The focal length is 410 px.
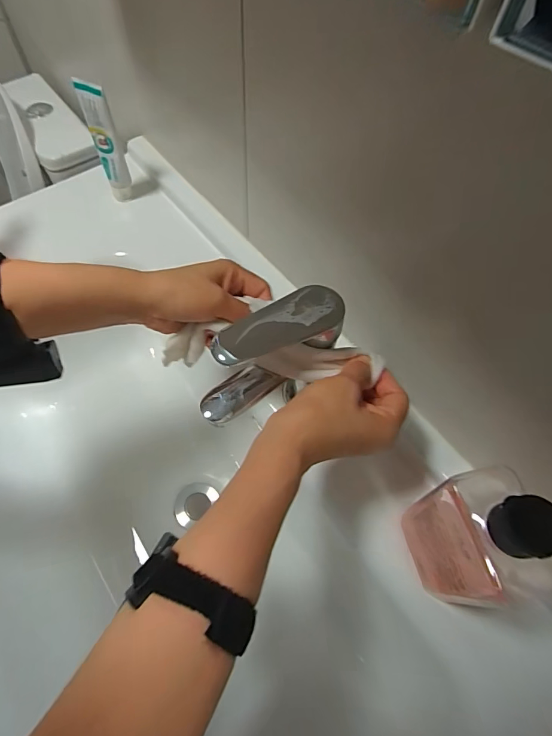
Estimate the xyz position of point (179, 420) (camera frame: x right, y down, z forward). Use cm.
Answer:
(-14.3, 7.5, 58.0)

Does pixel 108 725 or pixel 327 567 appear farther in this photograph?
pixel 327 567

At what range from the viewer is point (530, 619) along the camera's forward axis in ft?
1.148

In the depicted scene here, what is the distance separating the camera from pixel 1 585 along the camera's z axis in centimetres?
41.6

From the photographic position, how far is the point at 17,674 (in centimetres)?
37.4

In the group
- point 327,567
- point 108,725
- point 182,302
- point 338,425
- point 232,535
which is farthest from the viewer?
point 327,567

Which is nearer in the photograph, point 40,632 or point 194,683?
point 194,683

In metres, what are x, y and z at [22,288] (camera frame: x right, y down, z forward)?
(-0.183, -0.057, 0.278)

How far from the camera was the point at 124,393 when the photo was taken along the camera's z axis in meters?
0.578

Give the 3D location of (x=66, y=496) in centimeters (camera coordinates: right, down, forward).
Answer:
(-27.0, 16.3, 50.2)

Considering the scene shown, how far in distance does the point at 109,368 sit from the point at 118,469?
145 millimetres

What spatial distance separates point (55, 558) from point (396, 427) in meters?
0.407

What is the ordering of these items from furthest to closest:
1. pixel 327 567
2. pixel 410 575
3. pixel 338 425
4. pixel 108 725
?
1. pixel 327 567
2. pixel 410 575
3. pixel 338 425
4. pixel 108 725

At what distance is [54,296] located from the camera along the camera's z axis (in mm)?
287

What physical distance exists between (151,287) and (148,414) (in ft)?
1.024

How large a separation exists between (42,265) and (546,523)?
0.360 meters

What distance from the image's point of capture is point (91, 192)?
0.600 m

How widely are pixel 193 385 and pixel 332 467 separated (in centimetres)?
23.5

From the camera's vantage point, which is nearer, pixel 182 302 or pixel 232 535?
pixel 232 535

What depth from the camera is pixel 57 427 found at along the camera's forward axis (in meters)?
0.541

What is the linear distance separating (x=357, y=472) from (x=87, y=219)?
1.750 ft

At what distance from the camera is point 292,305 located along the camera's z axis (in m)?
0.309

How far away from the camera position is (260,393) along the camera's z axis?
0.337m
